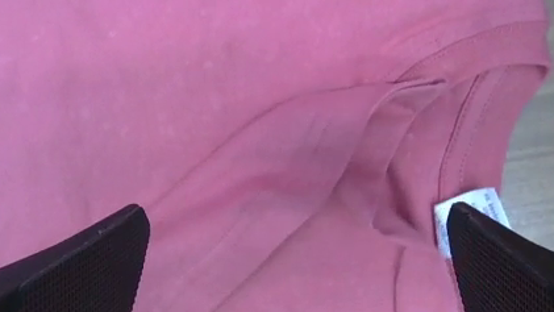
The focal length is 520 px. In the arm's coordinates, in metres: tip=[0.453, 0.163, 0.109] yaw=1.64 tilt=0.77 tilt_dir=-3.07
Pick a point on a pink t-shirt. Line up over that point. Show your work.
Pink t-shirt: at (266, 36)
Spot straight below the gripper: (302, 170)
Offset right in the image ≈ -0.016 m
Offset up in the image ≈ 0.061 m
Image right, in the arm's axes = (cos(yaw), sin(yaw)) = (cos(1.64), sin(1.64)) = (-0.069, 0.998)
Image up, in the arm's axes = (-sin(yaw), cos(yaw)) = (-0.998, -0.069)
Move = offset right * image right + offset up * image up = -0.016 * (-0.069, 0.998) + 0.061 * (-0.998, -0.069) = (-0.060, -0.020) m
New position = tip + move = (0.453, 0.163) + (-0.060, -0.020) = (0.393, 0.143) m
Distance to move = sqrt((-0.060)^2 + (-0.020)^2) = 0.063 m
Lined up before the move (within 0.02 m)? 0.063 >= 0.02, so no
